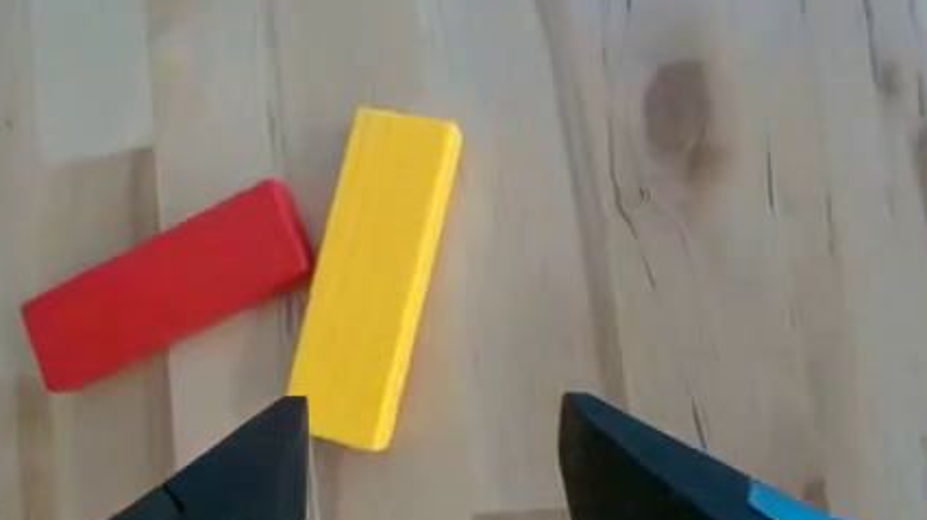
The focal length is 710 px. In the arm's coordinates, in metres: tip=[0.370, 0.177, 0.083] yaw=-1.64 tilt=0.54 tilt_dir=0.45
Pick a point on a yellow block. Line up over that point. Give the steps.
Yellow block: at (373, 268)
Spot straight below the gripper: (507, 403)
Gap right in the picture ≈ -0.034 m
Gap up in the picture ≈ 0.036 m
Picture right, in the arm's axes = (cos(yaw), sin(yaw)) = (cos(-1.64), sin(-1.64)) = (-0.069, -0.998)
Picture up, in the arm's axes = (-sin(yaw), cos(yaw)) = (0.998, -0.069)
Move = gap right × picture right + gap up × picture up = -0.034 × (-0.069, -0.998) + 0.036 × (0.998, -0.069) = (0.038, 0.031) m
Target = tip + move = (0.370, 0.177) + (0.038, 0.031) = (0.408, 0.208) m
Distance to move = √(0.038² + 0.031²) = 0.049 m
Lined up before moving (within 0.02 m)? 0.049 ≥ 0.02, so no
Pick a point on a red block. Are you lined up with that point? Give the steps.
Red block: at (227, 260)
Spot straight below the gripper: (507, 403)
Gap right in the picture ≈ -0.077 m
Gap up in the picture ≈ 0.040 m
Picture right, in the arm's axes = (cos(yaw), sin(yaw)) = (cos(-1.64), sin(-1.64)) = (-0.069, -0.998)
Picture up, in the arm's axes = (-sin(yaw), cos(yaw)) = (0.998, -0.069)
Move = gap right × picture right + gap up × picture up = -0.077 × (-0.069, -0.998) + 0.040 × (0.998, -0.069) = (0.045, 0.074) m
Target = tip + move = (0.370, 0.177) + (0.045, 0.074) = (0.415, 0.251) m
Distance to move = √(0.045² + 0.074²) = 0.087 m
Lined up (within 0.02 m)? 0.087 ≥ 0.02, so no
